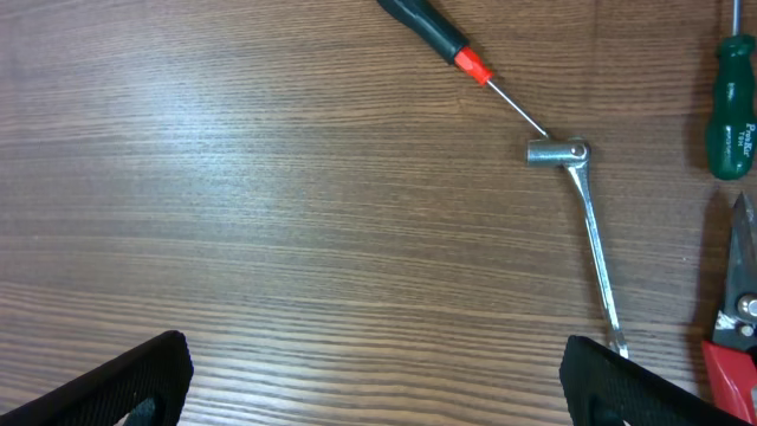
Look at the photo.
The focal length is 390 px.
If this photo were mirrored by mistake, on which side of the pliers at <731, 348> would the black-and-red screwdriver at <445, 43> appear, right or left? right
In a horizontally flipped copy of this photo, which side of the black-and-red screwdriver at <445, 43> would the pliers at <731, 348> be on: left or right? left
